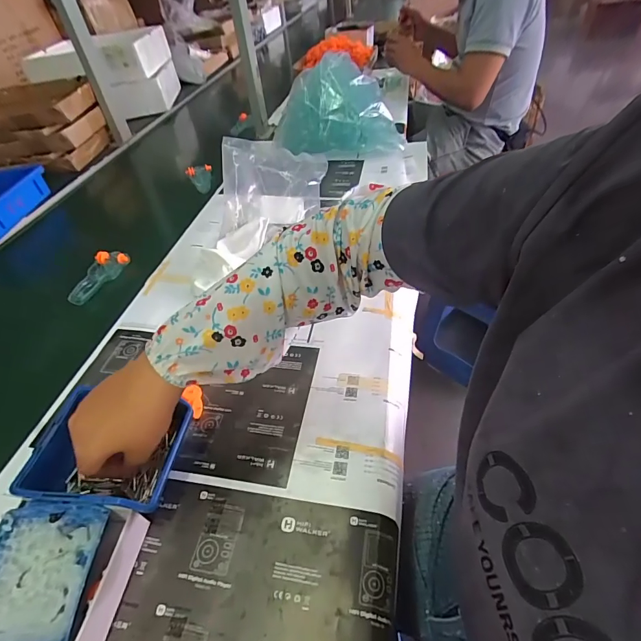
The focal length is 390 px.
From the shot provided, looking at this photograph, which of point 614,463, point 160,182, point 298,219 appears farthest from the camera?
point 160,182

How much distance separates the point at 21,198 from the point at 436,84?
3.515ft

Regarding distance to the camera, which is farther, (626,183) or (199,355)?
(199,355)

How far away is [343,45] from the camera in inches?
56.64

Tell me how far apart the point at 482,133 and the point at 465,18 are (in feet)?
1.055

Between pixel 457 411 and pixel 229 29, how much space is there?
6.169 feet

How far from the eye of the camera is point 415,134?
1.297 m

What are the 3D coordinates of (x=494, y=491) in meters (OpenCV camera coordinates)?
(0.102, 0.100, 0.226)

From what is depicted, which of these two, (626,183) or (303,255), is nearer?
(626,183)

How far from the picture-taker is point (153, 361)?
0.320 meters

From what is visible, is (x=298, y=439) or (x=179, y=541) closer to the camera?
(x=179, y=541)

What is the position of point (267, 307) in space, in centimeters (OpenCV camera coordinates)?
(-4.6, -1.2, 33.8)

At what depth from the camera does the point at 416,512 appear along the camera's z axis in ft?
1.642

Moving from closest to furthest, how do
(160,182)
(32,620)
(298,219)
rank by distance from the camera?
(32,620) → (298,219) → (160,182)

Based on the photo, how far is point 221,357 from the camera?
0.330 m

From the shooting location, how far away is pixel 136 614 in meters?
0.313

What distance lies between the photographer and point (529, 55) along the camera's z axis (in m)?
1.010

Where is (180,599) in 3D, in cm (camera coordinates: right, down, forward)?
(-11.5, 22.9, 31.8)

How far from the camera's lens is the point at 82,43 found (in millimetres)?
1066

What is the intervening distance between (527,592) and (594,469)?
3.13 inches

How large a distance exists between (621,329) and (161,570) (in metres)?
0.381

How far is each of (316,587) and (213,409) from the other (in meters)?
0.210

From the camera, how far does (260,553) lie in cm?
33.9
